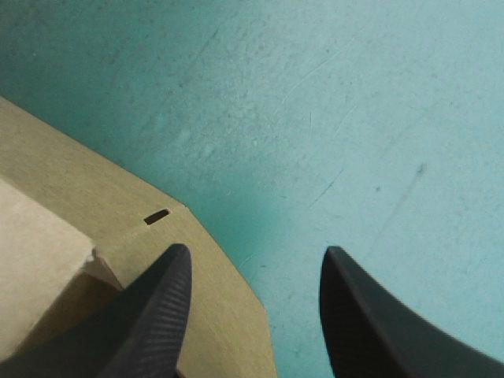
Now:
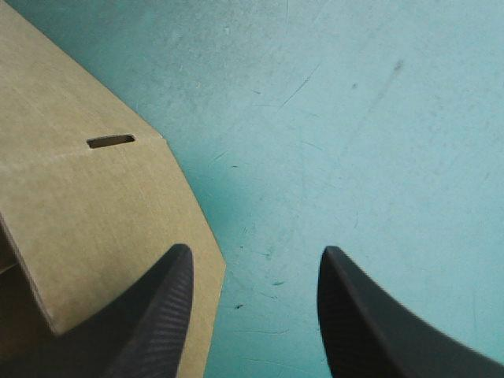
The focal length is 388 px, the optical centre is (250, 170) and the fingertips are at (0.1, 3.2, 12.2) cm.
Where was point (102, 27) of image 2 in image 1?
[144, 145]
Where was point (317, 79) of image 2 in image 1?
[341, 184]
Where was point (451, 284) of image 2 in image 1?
out of view
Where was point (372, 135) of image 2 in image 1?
[398, 236]
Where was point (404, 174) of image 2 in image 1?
[431, 273]
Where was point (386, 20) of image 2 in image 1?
[406, 127]
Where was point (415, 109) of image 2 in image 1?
[440, 209]
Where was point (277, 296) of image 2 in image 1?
out of view
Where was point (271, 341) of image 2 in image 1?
out of view
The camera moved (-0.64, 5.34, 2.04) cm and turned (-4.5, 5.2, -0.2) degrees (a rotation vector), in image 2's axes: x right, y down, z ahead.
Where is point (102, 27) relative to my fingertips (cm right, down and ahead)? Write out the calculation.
Same point in image 1: (144, 145)
Lens distortion: small
Without the rotation = (144, 145) rotated by (4.5, -5.2, 0.2) degrees = (104, 112)
Disparity in y = 112 - 27 = 85 px
Pixels from centre = 112 - 170 = -58 px
Depth = (focal length · move down - pixels from centre · move ahead) / disparity = (388 · 5.34 - (-58) · 2.04) / 85 = (2071.92 - (-118.32)) / 85 = 2190.24 / 85 = 25.8 cm
Right of the camera ≈ -9.7 cm
Down from the camera ≈ -9.4 cm
Offset = (right, down, depth) - fingertips = (-9.7, -9.4, 25.8) - (0.1, 3.2, 12.2) = (-9.8, -12.6, 13.6) cm
If I closed now, would that point be between the fingertips? no
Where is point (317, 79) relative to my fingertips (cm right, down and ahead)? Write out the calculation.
Same point in image 1: (341, 184)
Lens distortion: small
Without the rotation = (341, 184) rotated by (4.5, -5.2, 0.2) degrees = (305, 154)
Disparity in y = 154 - 79 = 75 px
Pixels from centre = 154 - 170 = -16 px
Depth = (focal length · move down - pixels from centre · move ahead) / disparity = (388 · 5.34 - (-16) · 2.04) / 75 = (2071.92 - (-32.64)) / 75 = 2104.56 / 75 = 28.1 cm
Right of the camera = (x - centre x) · depth / focal length = (317 - 250) · 28.1 / 388 = 4.9 cm
Down from the camera = (y - centre y) · depth / focal length = (79 - 170) · 28.1 / 388 = -6.6 cm
Offset = (right, down, depth) - fingertips = (4.9, -6.6, 28.1) - (0.1, 3.2, 12.2) = (4.8, -9.8, 15.9) cm
If I closed now, would that point be between the fingertips? no
